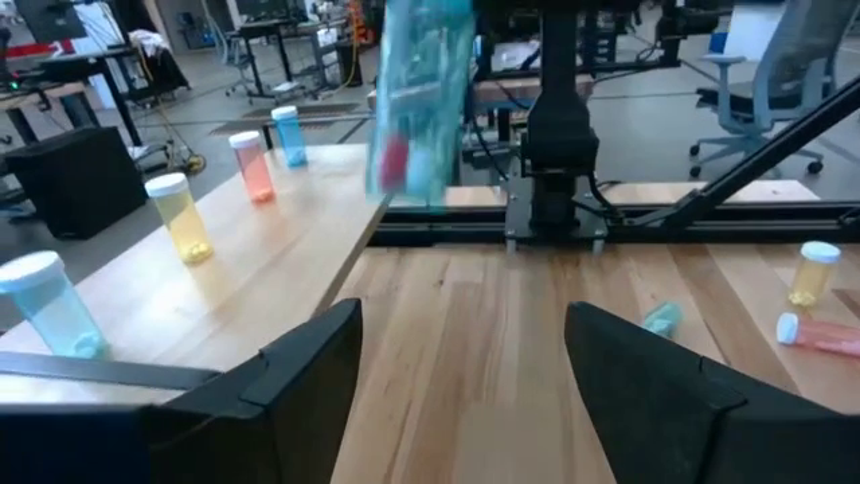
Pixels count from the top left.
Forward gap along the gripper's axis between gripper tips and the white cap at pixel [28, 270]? 9.4 centimeters
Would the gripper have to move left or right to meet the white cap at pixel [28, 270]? left
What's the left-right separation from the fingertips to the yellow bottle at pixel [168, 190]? 18.9 centimeters left
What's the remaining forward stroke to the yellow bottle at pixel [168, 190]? 18.9 centimeters
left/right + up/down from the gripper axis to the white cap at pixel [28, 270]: 20.6 centimeters left, 2.7 centimeters down
